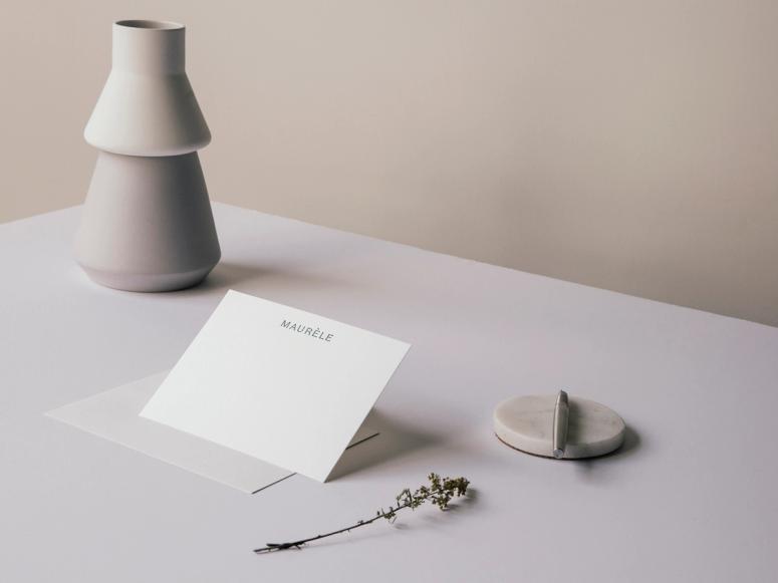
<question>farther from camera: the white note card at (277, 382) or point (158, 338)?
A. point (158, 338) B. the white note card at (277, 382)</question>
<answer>A</answer>
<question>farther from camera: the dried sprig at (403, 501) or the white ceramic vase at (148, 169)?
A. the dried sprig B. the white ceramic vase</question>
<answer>B</answer>
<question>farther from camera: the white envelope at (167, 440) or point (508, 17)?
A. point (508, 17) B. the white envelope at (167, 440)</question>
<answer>A</answer>
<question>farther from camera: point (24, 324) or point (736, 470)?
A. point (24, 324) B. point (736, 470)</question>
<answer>A</answer>
